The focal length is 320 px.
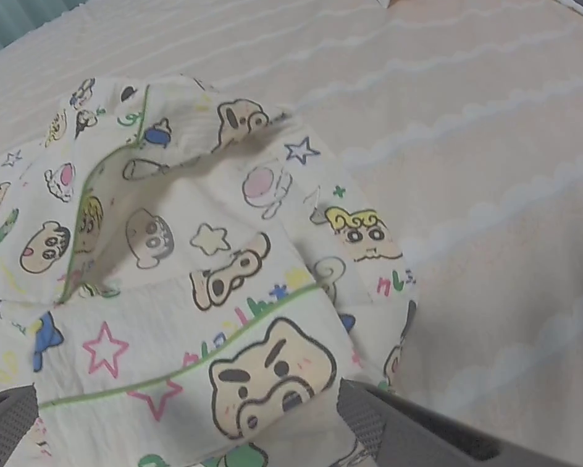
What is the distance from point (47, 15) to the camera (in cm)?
92.5

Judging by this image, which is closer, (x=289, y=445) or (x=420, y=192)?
(x=289, y=445)

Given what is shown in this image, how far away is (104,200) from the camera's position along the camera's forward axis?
177 millimetres

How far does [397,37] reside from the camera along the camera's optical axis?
317 millimetres

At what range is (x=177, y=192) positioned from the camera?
0.207 meters

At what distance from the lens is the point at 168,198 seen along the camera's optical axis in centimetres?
20.5

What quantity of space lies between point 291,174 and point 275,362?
0.439 ft

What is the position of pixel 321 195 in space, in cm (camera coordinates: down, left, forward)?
(-2.4, -1.9, 21.0)

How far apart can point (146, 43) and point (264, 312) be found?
46.5cm

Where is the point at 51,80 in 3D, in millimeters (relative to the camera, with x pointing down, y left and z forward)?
(-270, 386, 401)

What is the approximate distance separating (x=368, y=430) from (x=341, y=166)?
16.7 cm

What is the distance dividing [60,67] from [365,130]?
0.550 meters

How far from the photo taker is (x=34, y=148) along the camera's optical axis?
27.5 centimetres

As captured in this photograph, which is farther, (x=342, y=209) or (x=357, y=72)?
(x=357, y=72)

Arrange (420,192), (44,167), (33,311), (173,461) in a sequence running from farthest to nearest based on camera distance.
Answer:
(44,167) → (420,192) → (33,311) → (173,461)

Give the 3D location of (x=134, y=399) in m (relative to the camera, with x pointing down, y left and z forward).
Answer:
(0.074, 0.064, 0.118)

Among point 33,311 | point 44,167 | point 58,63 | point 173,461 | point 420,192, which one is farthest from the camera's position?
point 58,63

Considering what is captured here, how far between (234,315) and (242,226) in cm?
7.3

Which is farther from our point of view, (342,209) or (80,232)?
(342,209)

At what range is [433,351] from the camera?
0.512ft

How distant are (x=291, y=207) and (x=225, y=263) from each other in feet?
0.214

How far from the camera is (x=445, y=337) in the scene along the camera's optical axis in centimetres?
15.9

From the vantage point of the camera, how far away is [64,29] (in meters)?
0.603
